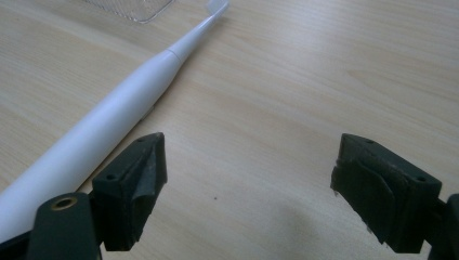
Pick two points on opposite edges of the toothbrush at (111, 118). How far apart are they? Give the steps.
True size ≈ 2.4 cm
Endpoints: (98, 104), (125, 134)
Apparent size = √((125 − 98)² + (134 − 104)²) = 40 px
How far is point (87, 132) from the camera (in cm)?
13.7
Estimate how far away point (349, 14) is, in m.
0.217
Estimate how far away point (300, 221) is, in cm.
12.9
